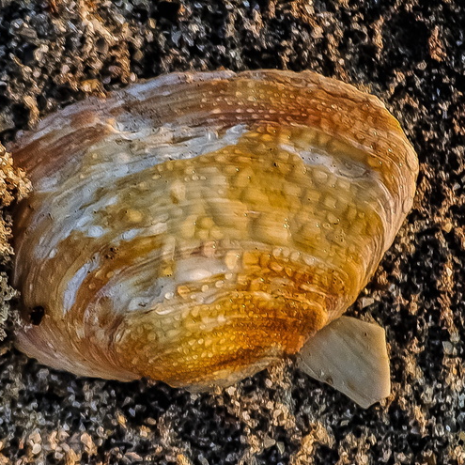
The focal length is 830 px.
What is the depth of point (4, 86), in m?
0.066
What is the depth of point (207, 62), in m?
0.070
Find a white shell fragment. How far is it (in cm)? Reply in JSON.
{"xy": [349, 360], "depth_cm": 7.4}
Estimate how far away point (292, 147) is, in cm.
6.7
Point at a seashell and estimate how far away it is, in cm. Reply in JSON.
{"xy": [210, 228], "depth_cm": 6.5}
